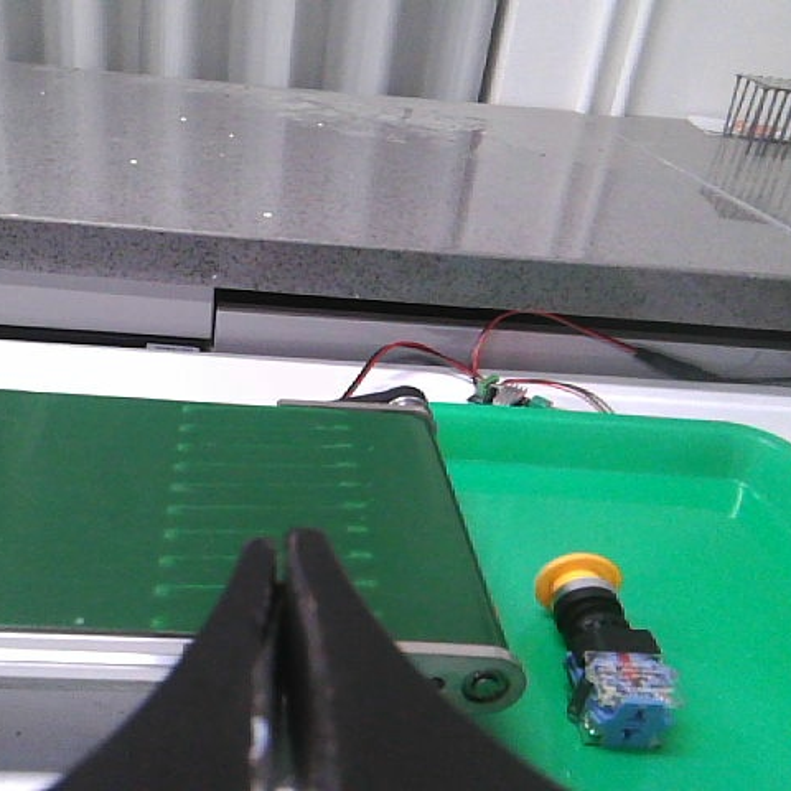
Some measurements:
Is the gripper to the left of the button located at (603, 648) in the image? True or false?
true

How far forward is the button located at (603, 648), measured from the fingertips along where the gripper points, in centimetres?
approximately 17.3 cm

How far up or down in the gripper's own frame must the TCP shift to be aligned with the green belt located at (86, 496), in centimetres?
9.0 cm down

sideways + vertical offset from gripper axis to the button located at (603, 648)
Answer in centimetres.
12.7 cm to the right / 14.7 cm down

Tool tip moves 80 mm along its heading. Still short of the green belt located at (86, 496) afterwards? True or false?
true

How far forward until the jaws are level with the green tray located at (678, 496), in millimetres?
approximately 327 mm

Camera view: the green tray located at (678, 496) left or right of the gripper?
right

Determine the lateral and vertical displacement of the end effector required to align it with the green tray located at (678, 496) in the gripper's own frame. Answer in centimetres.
22.9 cm to the right / 16.3 cm down

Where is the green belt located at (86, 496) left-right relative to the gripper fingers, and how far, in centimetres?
8.1 cm to the left

